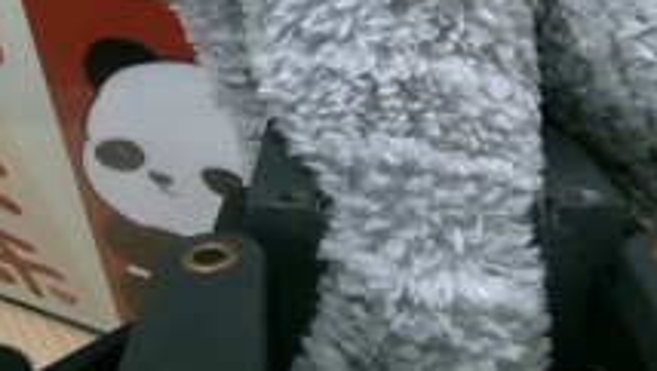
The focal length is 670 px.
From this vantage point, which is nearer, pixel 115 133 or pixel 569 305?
pixel 569 305

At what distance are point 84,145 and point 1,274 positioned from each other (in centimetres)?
12.8

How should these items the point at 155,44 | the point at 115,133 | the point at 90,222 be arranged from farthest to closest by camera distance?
1. the point at 90,222
2. the point at 115,133
3. the point at 155,44

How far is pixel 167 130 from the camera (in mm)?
174

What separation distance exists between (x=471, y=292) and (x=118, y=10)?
0.361 ft

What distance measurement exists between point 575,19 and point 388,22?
0.079ft

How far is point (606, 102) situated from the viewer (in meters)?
0.08

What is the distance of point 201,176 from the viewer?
0.18 meters

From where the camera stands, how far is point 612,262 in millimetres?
76

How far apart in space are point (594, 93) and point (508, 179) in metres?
0.02

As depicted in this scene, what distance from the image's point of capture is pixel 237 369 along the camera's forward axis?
58 millimetres

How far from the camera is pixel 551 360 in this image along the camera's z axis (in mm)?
80

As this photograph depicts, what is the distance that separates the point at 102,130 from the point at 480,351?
0.453ft

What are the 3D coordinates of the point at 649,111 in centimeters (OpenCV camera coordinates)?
(4.0, -0.9, 8.1)

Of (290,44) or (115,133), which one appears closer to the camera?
(290,44)

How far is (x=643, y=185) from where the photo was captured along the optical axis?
90 mm

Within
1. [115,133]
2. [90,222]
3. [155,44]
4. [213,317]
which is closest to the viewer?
[213,317]

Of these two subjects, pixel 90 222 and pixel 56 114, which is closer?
pixel 56 114

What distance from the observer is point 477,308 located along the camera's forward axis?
7.5cm

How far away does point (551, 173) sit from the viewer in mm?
81

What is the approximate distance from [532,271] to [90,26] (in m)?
0.12

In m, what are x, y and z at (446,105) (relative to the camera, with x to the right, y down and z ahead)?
(0.014, -0.009, 0.076)

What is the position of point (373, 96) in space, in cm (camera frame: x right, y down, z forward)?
(0.5, -1.0, 7.7)
